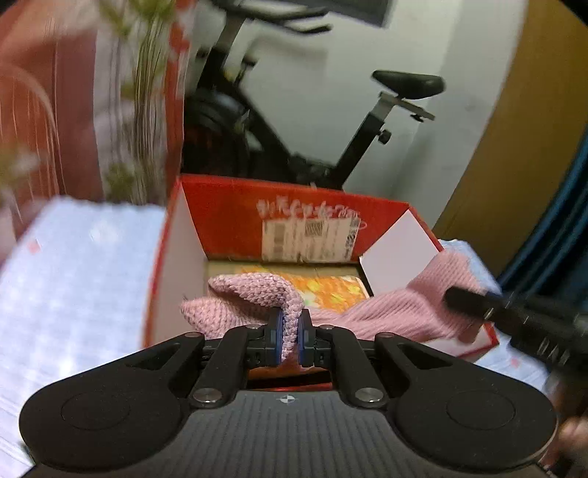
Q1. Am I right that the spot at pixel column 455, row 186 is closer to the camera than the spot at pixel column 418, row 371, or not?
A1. Nope

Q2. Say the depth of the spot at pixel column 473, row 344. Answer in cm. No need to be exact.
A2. 20 cm

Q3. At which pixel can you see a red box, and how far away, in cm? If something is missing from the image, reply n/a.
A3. column 227, row 224, 33 cm

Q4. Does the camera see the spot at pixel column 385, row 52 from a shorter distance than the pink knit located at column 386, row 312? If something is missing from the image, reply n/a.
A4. Nope

